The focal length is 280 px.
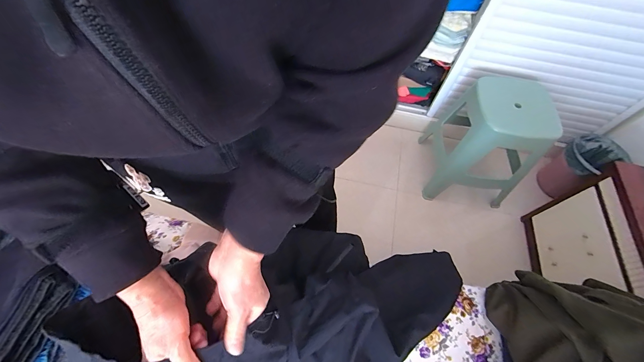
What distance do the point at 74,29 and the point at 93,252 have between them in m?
0.279

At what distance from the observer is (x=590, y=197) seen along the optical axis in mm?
916

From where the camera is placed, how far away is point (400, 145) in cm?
145.5

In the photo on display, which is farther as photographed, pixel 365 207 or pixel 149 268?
pixel 365 207

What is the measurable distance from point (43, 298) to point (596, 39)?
5.087 ft

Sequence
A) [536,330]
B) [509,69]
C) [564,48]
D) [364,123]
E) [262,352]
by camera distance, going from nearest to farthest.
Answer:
[364,123], [262,352], [536,330], [564,48], [509,69]

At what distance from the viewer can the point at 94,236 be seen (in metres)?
0.296

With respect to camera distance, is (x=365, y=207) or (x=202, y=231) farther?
(x=365, y=207)

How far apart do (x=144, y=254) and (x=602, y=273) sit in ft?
3.948

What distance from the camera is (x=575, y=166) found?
1123mm

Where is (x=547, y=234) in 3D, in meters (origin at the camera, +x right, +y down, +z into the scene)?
(0.863, 0.203, 1.066)

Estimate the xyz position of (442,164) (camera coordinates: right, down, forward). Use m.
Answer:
(0.535, -0.074, 1.238)

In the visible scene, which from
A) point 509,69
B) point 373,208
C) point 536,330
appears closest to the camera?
point 536,330

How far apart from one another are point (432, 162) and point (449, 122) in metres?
0.195

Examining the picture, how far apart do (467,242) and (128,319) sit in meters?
1.147

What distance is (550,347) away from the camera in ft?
1.620

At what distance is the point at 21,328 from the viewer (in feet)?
1.536

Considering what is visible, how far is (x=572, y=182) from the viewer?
1.082m

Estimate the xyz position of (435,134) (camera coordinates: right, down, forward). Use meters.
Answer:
(0.537, -0.220, 1.316)

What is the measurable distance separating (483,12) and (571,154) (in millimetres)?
670

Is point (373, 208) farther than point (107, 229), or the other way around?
point (373, 208)

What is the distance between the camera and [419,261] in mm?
740

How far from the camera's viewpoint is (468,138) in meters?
1.082
